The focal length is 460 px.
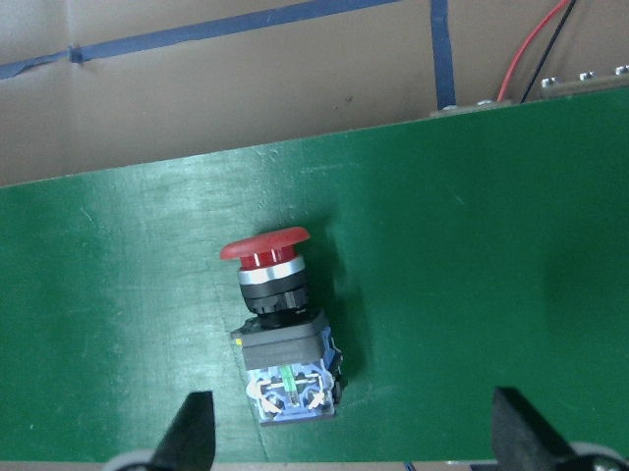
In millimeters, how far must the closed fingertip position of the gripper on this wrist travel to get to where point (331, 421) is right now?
61

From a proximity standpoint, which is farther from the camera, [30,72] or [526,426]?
[30,72]

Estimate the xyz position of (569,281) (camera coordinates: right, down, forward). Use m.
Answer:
(0.106, 0.019, 0.192)

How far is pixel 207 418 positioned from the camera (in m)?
0.139

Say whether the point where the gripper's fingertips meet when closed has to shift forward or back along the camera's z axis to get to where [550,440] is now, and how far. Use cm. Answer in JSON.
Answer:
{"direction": "back", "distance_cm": 4.8}

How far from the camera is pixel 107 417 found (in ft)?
0.782

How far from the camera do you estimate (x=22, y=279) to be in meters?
0.247

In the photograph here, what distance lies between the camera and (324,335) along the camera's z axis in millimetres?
193

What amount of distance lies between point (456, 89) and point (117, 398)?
0.823 feet

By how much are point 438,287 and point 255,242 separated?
0.083m

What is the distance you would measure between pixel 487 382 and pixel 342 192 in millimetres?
105

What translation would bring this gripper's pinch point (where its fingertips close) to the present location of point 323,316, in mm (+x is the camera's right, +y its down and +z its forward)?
(-9, -23, 36)

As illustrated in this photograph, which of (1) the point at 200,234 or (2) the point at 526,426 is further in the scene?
(1) the point at 200,234

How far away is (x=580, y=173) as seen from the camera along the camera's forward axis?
18.8cm

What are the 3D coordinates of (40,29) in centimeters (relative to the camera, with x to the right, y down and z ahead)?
(-19.2, -14.3, 31.6)

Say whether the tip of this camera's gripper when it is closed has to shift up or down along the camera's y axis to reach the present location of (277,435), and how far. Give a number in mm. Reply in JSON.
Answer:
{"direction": "down", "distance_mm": 38}

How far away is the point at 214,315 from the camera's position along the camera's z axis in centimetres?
22.5

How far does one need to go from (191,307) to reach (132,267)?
3.7cm

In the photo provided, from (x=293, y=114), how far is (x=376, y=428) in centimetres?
18.4

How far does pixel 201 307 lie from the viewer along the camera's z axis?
226mm

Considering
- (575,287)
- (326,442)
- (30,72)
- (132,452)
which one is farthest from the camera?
(30,72)

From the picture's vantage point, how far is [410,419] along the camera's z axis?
0.677 feet

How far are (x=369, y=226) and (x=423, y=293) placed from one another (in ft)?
0.127

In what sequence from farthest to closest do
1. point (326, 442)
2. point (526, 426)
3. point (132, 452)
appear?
1. point (132, 452)
2. point (326, 442)
3. point (526, 426)

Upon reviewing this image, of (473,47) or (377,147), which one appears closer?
(377,147)

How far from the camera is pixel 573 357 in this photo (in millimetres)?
193

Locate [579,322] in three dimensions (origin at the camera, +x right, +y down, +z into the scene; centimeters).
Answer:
(11.1, 3.7, 19.2)
